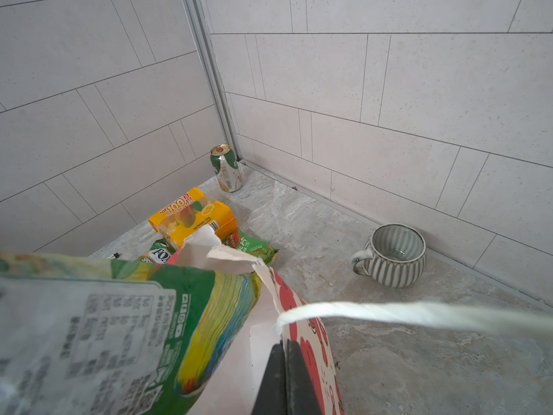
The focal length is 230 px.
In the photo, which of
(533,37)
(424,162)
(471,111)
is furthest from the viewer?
(424,162)

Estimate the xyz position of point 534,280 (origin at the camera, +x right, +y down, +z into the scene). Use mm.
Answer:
(431, 114, 365)

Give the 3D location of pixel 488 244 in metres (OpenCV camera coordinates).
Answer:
(0.374, 0.062, 0.391)

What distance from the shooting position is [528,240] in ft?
1.14

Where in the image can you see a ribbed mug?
[390,255]

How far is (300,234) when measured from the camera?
53.4 centimetres

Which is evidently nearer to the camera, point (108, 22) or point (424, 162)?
point (424, 162)

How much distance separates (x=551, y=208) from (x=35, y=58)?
35.72 inches

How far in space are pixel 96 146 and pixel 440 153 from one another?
74.2 centimetres

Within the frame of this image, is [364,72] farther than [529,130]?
Yes

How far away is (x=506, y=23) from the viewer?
0.27m

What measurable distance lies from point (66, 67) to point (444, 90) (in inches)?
27.98

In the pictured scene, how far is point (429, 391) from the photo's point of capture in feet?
0.97

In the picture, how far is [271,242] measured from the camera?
1.744ft

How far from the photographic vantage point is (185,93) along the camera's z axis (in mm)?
688

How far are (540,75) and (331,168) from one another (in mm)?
357

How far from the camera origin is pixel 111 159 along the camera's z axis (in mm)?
624

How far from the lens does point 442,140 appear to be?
14.52 inches
